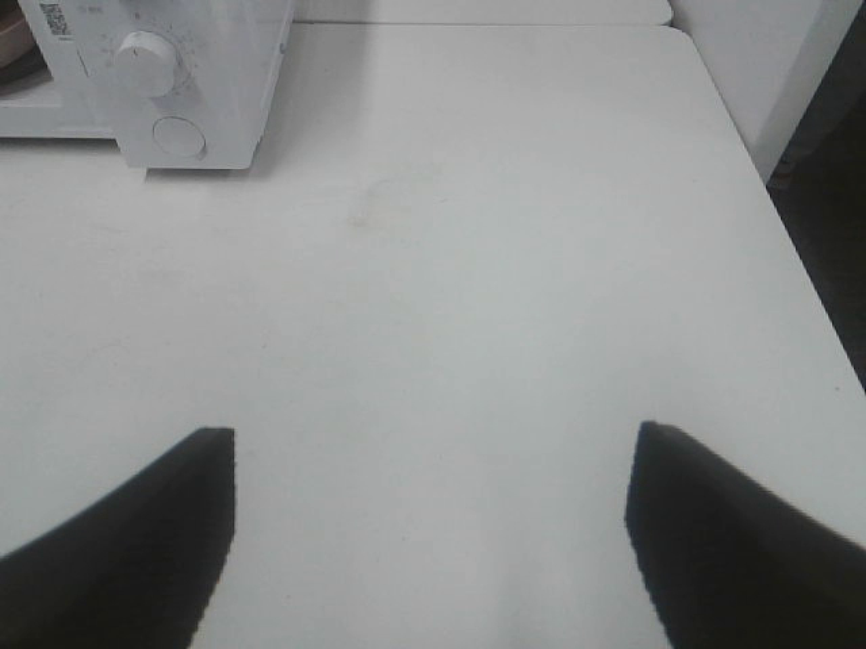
How far do I need to slide sideways to line up with the button near 179,135? Report lengths in centimetres. No need to be exact. Leave out the unit. Use signs: + is left. -> 17
Along the gripper's forward direction, how far do the fingertips have left to the button near 179,135? Report lengths in centimetres. No need to be exact. Leave out the unit. -> 40
